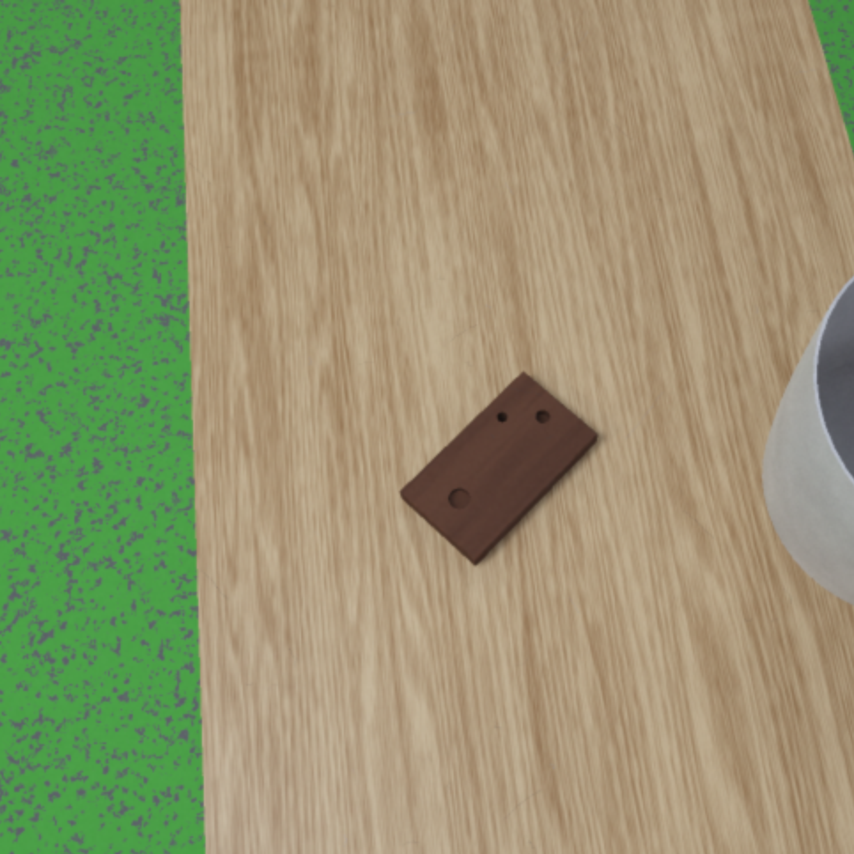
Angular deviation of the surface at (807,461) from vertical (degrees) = 1
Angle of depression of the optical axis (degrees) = 67
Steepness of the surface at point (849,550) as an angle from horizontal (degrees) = 87
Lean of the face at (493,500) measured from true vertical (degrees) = 90
